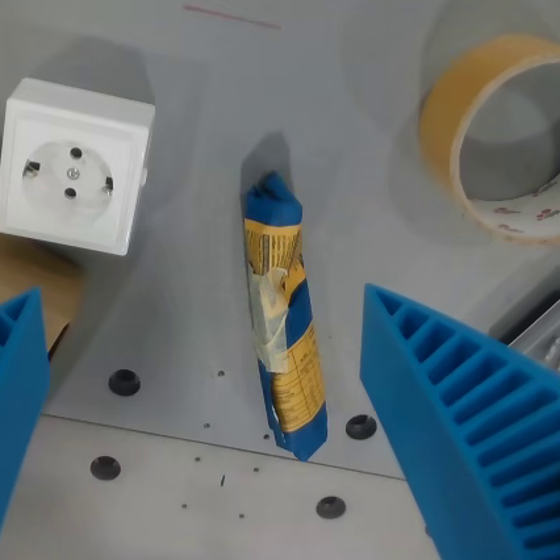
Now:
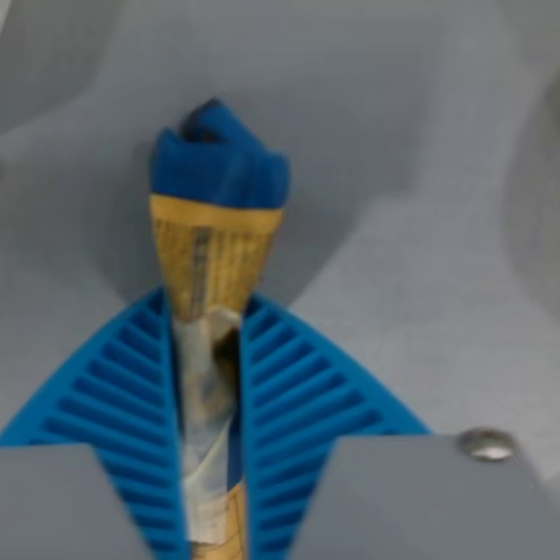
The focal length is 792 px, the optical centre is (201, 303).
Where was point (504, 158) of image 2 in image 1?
[382, 174]
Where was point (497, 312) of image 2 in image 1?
[401, 245]
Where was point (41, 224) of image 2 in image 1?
[174, 249]
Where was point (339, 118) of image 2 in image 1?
[301, 174]
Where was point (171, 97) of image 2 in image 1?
[223, 181]
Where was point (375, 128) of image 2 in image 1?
[318, 174]
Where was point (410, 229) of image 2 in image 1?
[347, 215]
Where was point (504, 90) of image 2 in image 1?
[373, 145]
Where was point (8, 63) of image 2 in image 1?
[149, 183]
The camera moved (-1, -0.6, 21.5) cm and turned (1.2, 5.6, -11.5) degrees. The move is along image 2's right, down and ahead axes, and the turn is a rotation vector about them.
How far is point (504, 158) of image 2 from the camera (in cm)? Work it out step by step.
Same point in image 1: (382, 174)
Lens distortion: small
With the camera's turn undone = (382, 174) rotated by (-1.2, -5.6, 11.5) degrees = (322, 223)
Shift in x = 322 - 504 = -182 px
Pixels from centre = 322 - 201 = 121 px
Depth = (focal length * move right - pixels from centre * move ahead) / shift = (792 * (-1) - 121 * 21.5) / (-182) = (-792 - 2601.5) / (-182) = -3393.5 / (-182) = 18.6 cm
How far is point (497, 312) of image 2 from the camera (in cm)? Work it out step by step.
Same point in image 1: (401, 245)
Lens distortion: small
With the camera's turn undone = (401, 245) rotated by (-1.2, -5.6, 11.5) degrees = (326, 295)
Shift in x = 326 - 497 = -171 px
Pixels from centre = 326 - 201 = 125 px
Depth = (focal length * move right - pixels from centre * move ahead) / shift = (792 * (-1) - 125 * 21.5) / (-171) = (-792 - 2687.5) / (-171) = -3479.5 / (-171) = 20.3 cm
